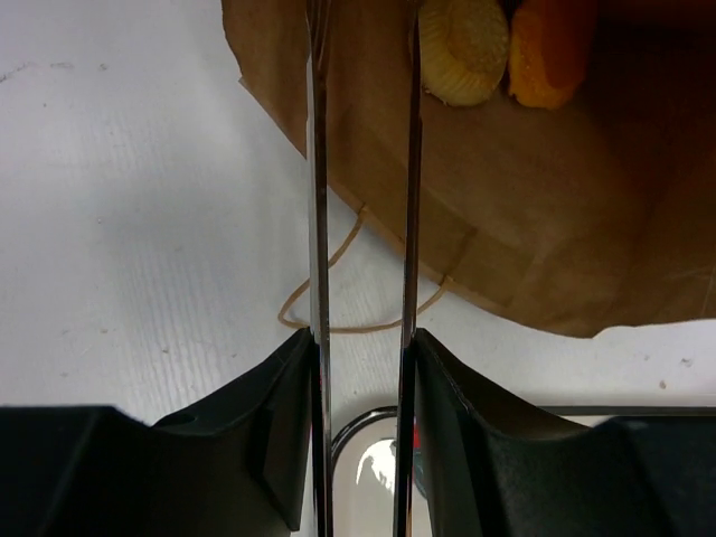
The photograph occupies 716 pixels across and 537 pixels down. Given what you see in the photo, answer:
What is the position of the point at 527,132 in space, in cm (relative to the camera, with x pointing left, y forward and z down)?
(-10.9, 29.7, -9.7)

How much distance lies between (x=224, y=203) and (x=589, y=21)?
0.862ft

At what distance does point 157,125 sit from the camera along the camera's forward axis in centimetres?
26.8

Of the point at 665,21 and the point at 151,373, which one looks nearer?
the point at 151,373

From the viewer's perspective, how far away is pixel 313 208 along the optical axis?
0.920 feet

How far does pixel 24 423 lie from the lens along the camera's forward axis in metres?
0.033

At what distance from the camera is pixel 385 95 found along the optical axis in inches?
10.48

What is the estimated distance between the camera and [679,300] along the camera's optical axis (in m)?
0.187

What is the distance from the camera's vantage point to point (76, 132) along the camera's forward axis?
25.9cm

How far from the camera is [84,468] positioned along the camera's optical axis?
0.031m

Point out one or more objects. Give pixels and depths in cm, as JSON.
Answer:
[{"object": "yellow lumpy roll", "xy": [462, 50], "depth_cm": 26.7}]

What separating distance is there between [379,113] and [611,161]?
161 millimetres

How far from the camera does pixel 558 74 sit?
282 mm

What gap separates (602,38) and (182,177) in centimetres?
31.0

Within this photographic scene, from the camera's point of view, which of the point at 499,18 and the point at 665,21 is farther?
the point at 665,21

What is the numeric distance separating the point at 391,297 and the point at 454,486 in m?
0.208

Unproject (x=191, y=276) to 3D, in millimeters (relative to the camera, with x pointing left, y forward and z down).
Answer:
(106, 267, 1)
